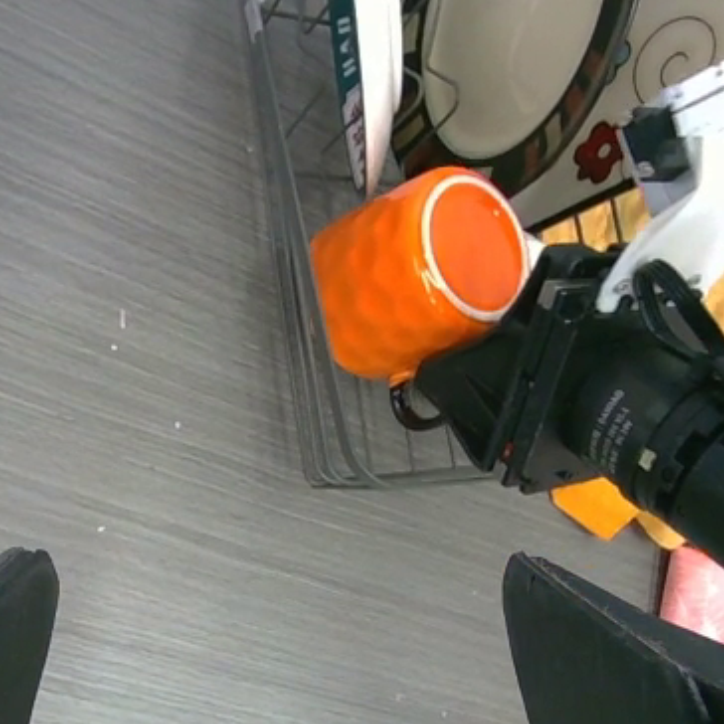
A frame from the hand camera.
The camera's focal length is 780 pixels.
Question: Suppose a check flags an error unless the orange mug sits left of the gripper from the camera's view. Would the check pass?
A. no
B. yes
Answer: A

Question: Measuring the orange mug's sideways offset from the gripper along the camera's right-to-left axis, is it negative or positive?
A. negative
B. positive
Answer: A

